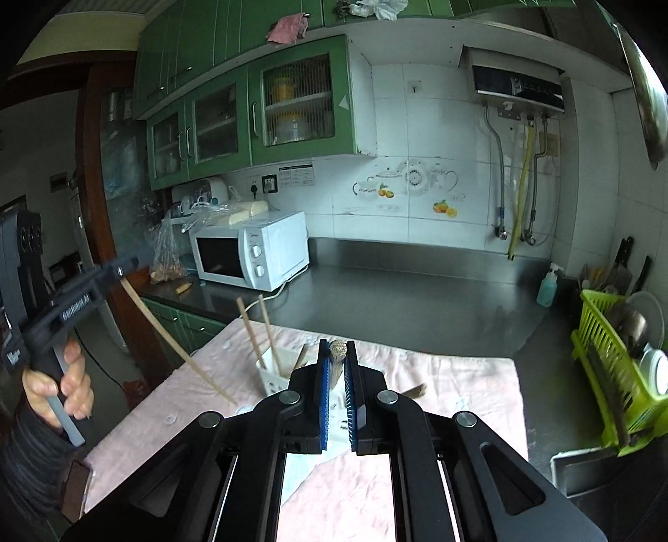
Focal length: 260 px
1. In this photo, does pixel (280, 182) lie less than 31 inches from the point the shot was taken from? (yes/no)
no
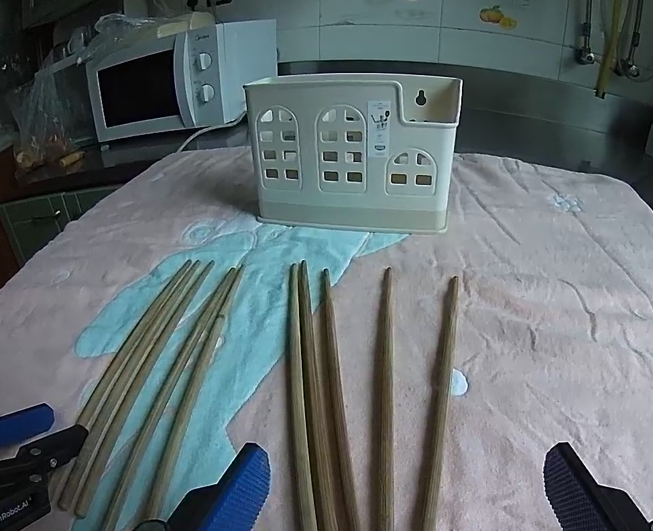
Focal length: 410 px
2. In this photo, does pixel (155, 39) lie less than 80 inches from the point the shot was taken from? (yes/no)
yes
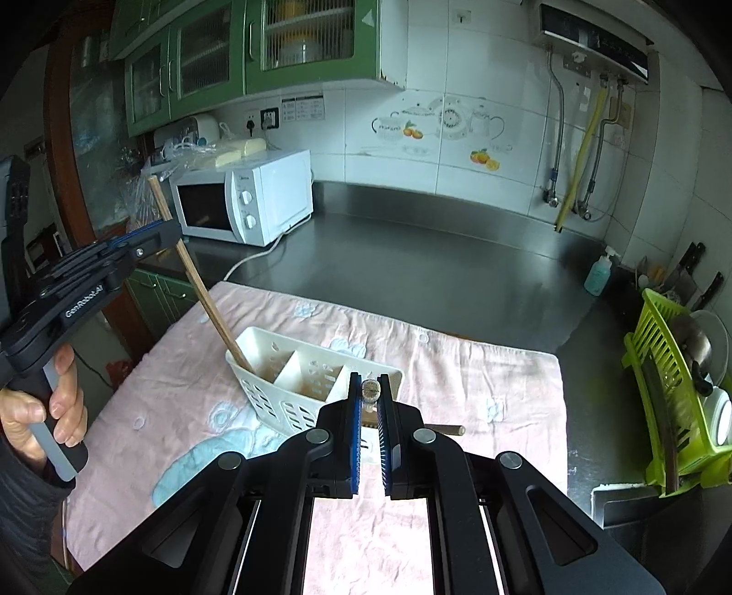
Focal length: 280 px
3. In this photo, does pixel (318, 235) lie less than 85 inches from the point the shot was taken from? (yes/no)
yes
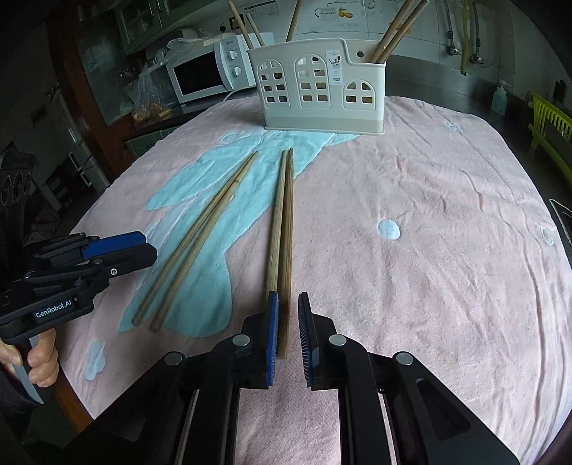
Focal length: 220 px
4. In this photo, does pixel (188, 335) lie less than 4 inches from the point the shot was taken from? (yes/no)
no
